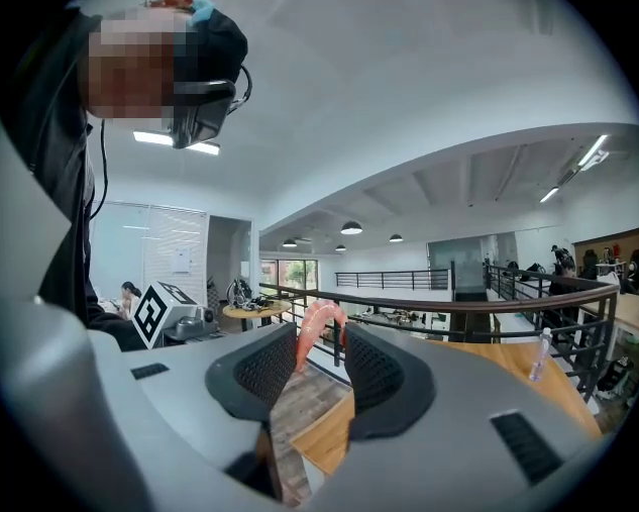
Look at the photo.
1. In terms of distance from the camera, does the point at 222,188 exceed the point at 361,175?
yes
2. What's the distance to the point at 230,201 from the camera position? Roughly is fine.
8 ft
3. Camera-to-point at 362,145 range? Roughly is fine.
4 ft
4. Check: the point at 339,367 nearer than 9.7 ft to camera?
yes
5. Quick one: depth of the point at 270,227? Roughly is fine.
8 ft
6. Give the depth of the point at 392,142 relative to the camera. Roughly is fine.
3 ft
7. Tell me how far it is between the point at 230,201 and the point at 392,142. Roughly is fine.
8 ft
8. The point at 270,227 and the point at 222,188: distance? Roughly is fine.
4 ft
